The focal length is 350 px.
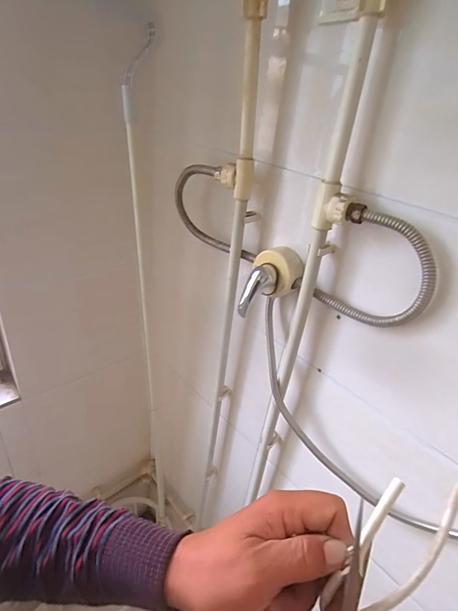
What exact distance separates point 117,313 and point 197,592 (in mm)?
795

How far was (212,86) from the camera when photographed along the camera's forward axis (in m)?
0.59

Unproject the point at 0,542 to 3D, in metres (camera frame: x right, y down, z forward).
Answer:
(-0.189, 0.195, 0.290)

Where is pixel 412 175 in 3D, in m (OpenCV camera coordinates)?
(0.368, -0.262, 0.707)

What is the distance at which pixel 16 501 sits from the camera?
0.32 metres

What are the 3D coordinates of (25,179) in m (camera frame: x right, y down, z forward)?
(-0.387, -0.240, 0.669)

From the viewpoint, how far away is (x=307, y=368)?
0.63 metres

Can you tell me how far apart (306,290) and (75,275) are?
586mm

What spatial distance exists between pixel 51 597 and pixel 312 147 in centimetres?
137.9

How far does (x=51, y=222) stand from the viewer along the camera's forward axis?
752 millimetres

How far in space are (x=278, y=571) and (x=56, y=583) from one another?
191 millimetres

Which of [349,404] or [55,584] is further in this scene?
[349,404]

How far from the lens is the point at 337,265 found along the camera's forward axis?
54.0 cm

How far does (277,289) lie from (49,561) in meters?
0.43

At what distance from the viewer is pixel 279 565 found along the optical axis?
0.740 feet

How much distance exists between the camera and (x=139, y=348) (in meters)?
1.02

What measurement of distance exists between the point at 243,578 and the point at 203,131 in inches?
29.48

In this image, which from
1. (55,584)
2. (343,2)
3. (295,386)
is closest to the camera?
(55,584)

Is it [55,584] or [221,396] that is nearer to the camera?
[55,584]

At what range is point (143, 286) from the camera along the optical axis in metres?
0.96

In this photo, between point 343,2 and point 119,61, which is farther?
point 119,61

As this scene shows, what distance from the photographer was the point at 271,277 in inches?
22.01

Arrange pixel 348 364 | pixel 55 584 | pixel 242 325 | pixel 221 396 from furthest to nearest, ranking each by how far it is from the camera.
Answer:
pixel 221 396, pixel 242 325, pixel 348 364, pixel 55 584
